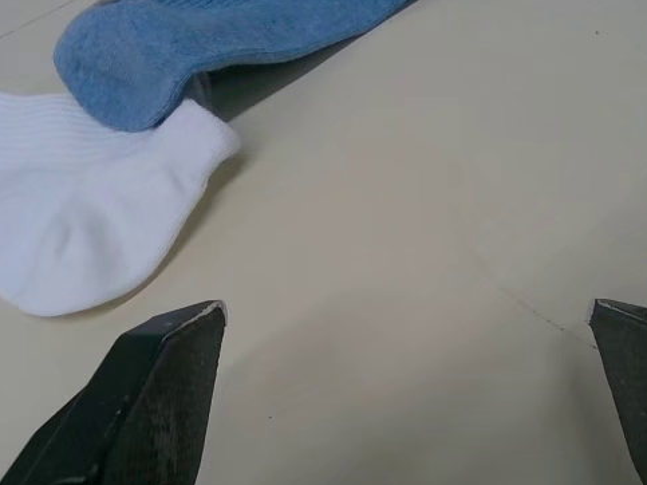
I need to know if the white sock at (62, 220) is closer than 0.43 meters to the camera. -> yes
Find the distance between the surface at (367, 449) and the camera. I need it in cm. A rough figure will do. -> ~11 centimeters
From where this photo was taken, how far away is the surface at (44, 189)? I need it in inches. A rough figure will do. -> ~8 inches
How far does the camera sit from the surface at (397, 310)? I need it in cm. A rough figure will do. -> ~13 centimeters
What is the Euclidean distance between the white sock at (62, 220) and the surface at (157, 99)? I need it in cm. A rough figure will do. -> ~5 centimeters
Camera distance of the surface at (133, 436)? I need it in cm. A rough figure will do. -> ~6 centimeters
